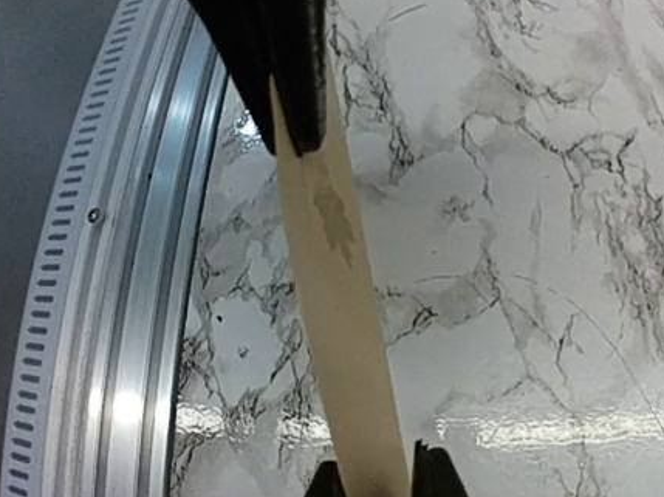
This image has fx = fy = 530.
<question>From the camera, how far is the spot at <249, 301>? Reply in plain English.</question>
<answer>The depth of the spot at <249, 301> is 282 millimetres.</answer>
<question>Of the two, the spot at <110, 301> and the spot at <53, 90>, which one is farther back? Reply in plain English.</question>
<answer>Of the spot at <110, 301> and the spot at <53, 90>, the more distant from the viewpoint is the spot at <53, 90>.</answer>
<question>What depth would a depth sensor at the camera report for the spot at <410, 56>? Reply in plain English.</question>
<answer>The z-distance from the camera to the spot at <410, 56> is 317 millimetres.</answer>
<question>How much deeper does the spot at <90, 37> sit in the image than the spot at <143, 141>? Reply in plain English.</question>
<answer>Measured from the camera, the spot at <90, 37> sits behind the spot at <143, 141> by 62 millimetres.</answer>
<question>Camera-to-spot at <392, 3> range? Reply in plain English.</question>
<answer>The estimated depth of the spot at <392, 3> from the camera is 337 millimetres.</answer>
